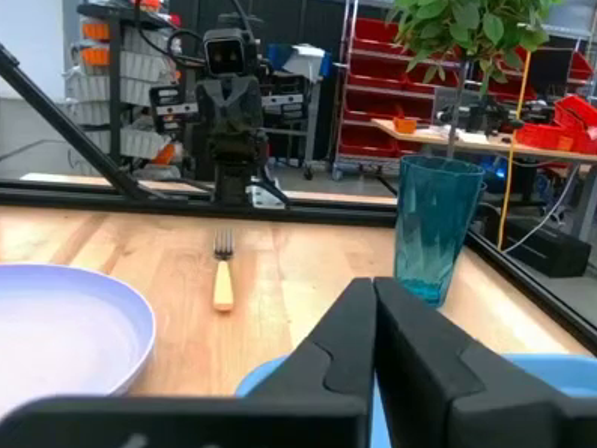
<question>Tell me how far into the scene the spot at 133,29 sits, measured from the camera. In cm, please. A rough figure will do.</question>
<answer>239 centimetres</answer>
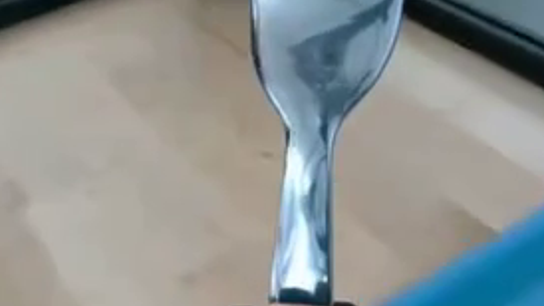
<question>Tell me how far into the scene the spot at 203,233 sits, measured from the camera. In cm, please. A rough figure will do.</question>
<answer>31 centimetres</answer>
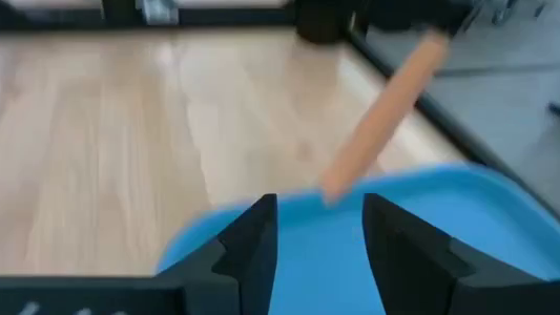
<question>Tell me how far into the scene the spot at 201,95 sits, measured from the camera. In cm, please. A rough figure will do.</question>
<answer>42 centimetres</answer>
